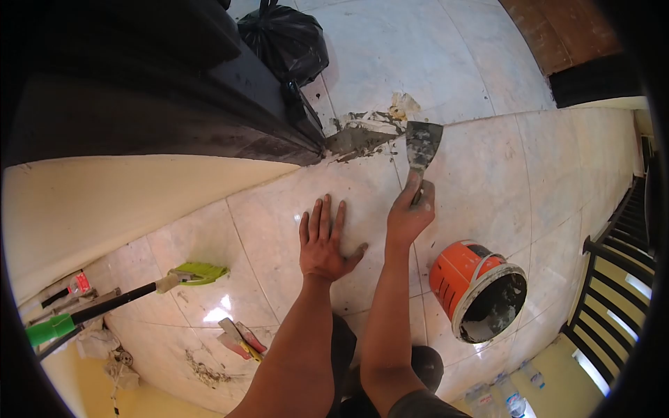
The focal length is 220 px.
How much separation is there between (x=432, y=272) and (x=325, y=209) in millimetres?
299

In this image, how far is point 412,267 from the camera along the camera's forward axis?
479mm

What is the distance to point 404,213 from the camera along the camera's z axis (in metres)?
0.352

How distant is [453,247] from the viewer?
0.448 metres

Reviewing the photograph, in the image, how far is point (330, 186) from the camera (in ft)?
1.508

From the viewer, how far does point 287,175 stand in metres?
0.462

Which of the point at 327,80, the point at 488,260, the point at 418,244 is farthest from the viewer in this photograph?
the point at 418,244

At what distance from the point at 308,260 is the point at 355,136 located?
28.3 cm

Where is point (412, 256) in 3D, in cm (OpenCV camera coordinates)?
(18.6, 11.6, 47.7)

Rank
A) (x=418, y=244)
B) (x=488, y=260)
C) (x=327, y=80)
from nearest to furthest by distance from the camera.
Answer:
(x=488, y=260) < (x=327, y=80) < (x=418, y=244)

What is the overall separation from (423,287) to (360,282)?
16.7cm

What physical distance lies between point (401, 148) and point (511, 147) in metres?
0.322

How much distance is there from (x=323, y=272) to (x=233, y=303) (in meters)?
0.314

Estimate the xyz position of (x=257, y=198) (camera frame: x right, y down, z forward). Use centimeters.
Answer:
(-17.5, -2.1, 47.6)

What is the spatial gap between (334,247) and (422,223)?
0.189m

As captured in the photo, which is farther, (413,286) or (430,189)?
(413,286)

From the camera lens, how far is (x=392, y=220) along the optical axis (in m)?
0.372

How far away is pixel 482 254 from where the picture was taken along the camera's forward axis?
1.199 feet

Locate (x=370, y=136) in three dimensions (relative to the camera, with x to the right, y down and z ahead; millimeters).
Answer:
(77, -146, 425)

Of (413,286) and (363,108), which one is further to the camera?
(413,286)

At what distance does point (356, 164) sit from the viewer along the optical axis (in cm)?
44.7

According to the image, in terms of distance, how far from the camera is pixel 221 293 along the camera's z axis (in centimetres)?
52.8

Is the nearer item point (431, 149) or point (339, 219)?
point (431, 149)
